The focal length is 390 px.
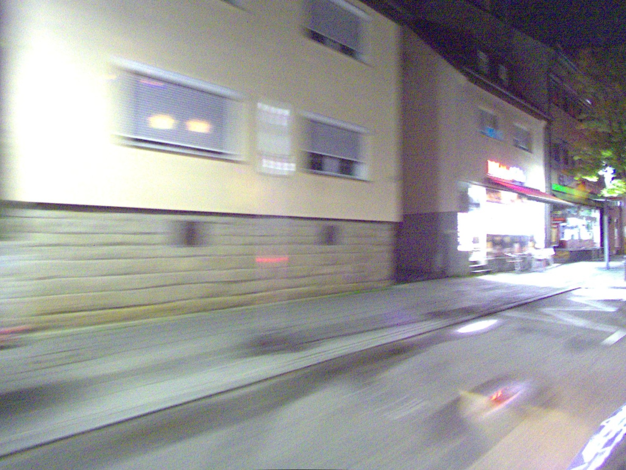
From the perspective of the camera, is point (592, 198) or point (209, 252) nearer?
point (209, 252)

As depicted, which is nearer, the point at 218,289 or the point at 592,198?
the point at 218,289

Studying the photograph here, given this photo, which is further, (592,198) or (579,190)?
(592,198)

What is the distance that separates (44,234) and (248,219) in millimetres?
3439

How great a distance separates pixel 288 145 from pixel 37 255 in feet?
16.4

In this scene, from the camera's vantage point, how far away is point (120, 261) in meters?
6.12

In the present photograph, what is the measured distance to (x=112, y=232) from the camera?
607 cm

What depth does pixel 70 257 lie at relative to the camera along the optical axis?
570 centimetres

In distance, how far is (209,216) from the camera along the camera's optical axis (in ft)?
23.5

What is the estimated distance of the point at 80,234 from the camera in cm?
577

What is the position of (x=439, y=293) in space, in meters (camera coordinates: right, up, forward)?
(3.02, -1.34, 9.38)

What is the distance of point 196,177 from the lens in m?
6.96

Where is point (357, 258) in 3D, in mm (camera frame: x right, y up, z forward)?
(1127, -574, 9881)

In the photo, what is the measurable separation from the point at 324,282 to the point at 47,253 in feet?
18.1

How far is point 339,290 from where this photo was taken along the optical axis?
938 cm

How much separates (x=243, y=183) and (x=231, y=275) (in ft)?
5.74

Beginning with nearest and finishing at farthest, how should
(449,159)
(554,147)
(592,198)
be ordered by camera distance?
(449,159) < (554,147) < (592,198)

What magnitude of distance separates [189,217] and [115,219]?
4.01 ft

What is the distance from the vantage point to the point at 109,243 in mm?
6045

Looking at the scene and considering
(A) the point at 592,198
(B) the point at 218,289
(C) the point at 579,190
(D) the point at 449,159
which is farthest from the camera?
(A) the point at 592,198

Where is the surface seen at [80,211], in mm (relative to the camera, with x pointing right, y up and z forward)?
(-3522, 341, 5774)

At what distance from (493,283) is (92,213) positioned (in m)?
10.2

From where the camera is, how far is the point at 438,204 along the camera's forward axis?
14.0 m
